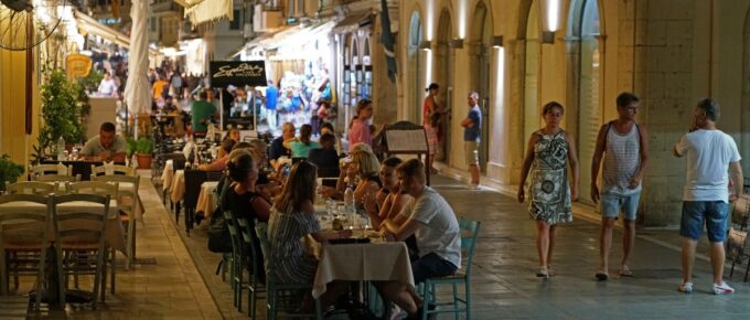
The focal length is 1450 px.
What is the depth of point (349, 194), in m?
12.74
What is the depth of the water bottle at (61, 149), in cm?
1960.9
